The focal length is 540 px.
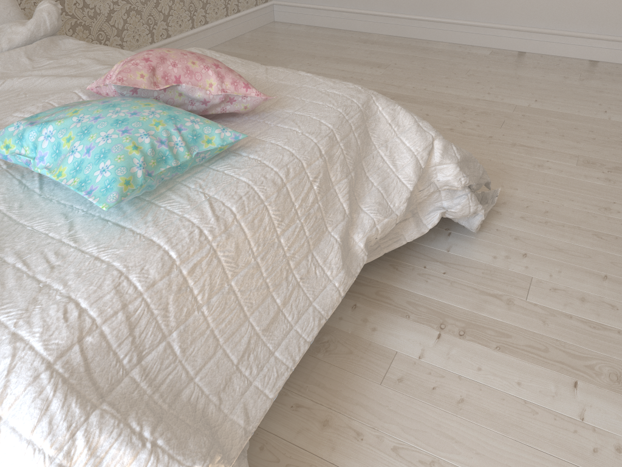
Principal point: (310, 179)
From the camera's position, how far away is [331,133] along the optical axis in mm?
1306

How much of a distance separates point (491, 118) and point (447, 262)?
117 cm

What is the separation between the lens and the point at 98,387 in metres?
0.73

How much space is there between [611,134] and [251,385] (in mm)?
2135

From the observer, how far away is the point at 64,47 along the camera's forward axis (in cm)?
194

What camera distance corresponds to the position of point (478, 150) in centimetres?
227

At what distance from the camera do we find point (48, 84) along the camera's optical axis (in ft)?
5.31

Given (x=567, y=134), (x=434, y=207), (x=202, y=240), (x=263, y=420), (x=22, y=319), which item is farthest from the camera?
(x=567, y=134)

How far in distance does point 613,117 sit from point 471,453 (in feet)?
6.65

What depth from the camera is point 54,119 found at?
1031mm

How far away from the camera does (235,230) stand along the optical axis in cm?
100

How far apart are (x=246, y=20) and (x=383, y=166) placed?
2812 mm

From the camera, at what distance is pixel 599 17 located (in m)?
3.19

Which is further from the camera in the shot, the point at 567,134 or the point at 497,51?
the point at 497,51

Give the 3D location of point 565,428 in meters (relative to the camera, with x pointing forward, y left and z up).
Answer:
(1.14, -0.54, -0.53)

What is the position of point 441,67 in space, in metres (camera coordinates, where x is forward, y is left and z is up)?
(3.22, -0.79, 0.67)

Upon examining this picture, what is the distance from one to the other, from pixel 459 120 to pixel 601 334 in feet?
4.45

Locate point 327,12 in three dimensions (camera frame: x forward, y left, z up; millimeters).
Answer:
(4007, -125, 1247)

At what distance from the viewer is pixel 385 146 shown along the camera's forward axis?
1474mm

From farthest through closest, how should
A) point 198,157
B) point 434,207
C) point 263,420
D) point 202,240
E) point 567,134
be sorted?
point 567,134 > point 434,207 > point 263,420 > point 198,157 > point 202,240

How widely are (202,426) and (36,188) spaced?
0.58 meters

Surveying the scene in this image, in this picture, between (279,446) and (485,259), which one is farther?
(485,259)

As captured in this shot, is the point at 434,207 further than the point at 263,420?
Yes
